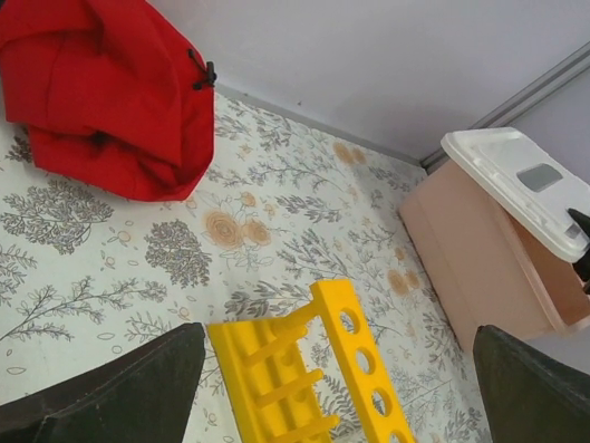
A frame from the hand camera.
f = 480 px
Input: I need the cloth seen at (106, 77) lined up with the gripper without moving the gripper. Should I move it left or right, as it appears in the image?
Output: Right
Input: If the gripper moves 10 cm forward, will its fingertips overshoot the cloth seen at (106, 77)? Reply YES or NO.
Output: NO
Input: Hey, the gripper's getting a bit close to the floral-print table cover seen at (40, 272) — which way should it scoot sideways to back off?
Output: Right
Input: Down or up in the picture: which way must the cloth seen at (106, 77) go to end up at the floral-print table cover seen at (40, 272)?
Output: Down
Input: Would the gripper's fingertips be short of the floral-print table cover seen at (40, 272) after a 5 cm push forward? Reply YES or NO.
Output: YES
